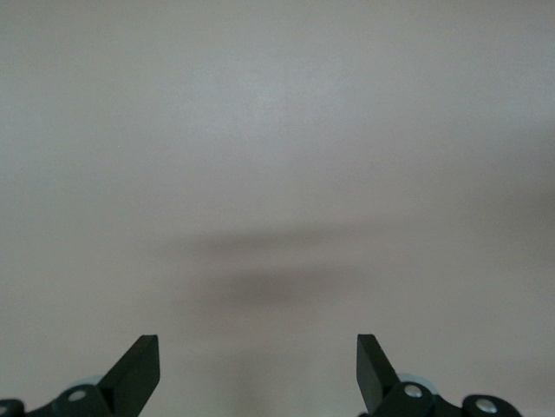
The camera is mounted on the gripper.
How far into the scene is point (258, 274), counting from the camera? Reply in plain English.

From the viewpoint of this photo, point (258, 274) is 57 cm away.

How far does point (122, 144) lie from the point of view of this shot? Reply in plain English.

Seen from the camera, point (122, 144) lies at a depth of 53 cm.

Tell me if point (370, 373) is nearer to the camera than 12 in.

yes

